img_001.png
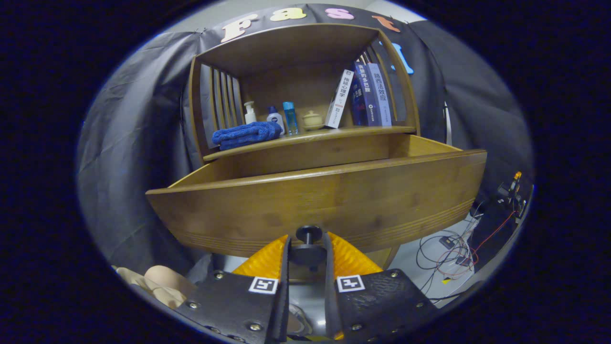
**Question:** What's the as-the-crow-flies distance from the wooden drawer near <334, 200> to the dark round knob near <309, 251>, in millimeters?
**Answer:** 57 millimetres

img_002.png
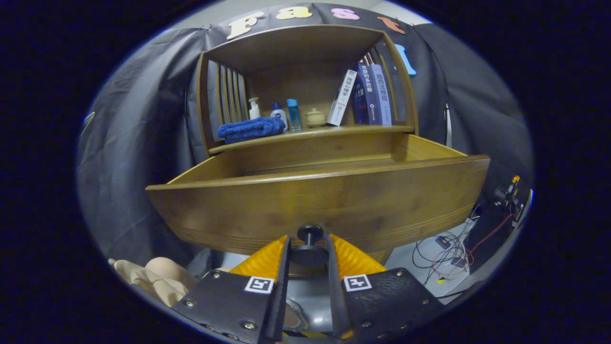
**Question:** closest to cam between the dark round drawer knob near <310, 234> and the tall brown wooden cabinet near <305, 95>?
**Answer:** the dark round drawer knob

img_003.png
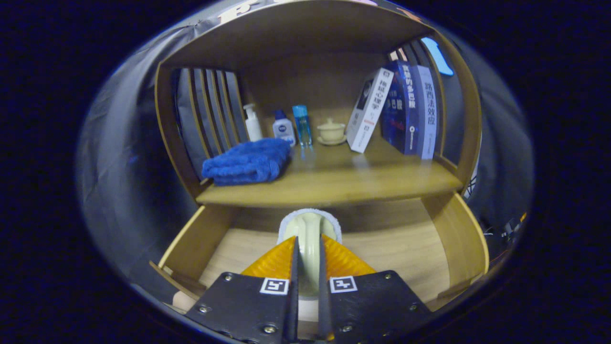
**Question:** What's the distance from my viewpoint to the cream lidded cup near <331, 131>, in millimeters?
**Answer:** 396 millimetres

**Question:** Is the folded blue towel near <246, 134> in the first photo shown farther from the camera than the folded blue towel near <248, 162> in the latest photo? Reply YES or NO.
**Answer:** YES

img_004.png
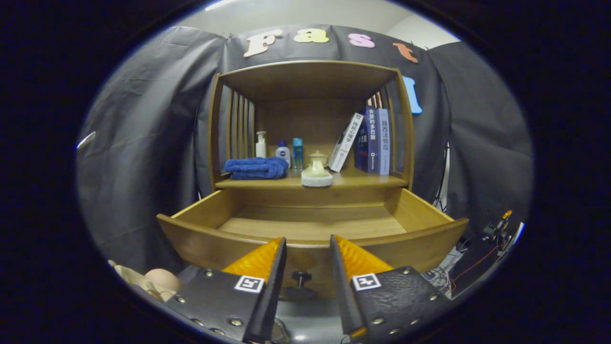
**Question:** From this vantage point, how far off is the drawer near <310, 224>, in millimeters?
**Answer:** 404 millimetres

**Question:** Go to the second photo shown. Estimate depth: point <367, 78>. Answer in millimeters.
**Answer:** 384 millimetres

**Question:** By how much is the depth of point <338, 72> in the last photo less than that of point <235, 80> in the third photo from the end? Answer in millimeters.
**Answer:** 79 millimetres

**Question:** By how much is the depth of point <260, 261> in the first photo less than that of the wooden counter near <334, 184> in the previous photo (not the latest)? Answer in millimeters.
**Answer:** 163 millimetres

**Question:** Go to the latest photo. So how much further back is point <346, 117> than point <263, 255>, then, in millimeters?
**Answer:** 565 millimetres

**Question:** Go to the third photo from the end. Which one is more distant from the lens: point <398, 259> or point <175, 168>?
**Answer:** point <398, 259>

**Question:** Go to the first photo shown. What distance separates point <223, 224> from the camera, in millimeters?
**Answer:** 161 millimetres

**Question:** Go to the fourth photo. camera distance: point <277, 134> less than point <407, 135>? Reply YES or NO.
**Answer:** NO

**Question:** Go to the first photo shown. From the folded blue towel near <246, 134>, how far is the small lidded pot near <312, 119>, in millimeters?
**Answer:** 260 millimetres

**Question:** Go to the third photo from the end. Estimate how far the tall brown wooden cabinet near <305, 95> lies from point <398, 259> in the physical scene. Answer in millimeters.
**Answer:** 1153 millimetres

